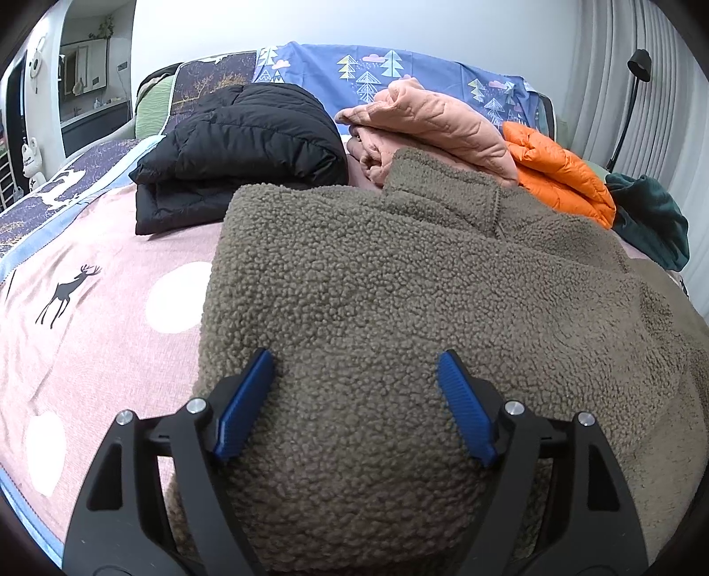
Find the depth of the folded black puffer jacket at column 239, row 146. (in centimetres) Number only.
21.4
Find the depth of the folded peach garment at column 434, row 129. (in centimetres) Number only.
27.2
Find the depth of point column 366, row 96. (in centimetres) Number only.
96.3
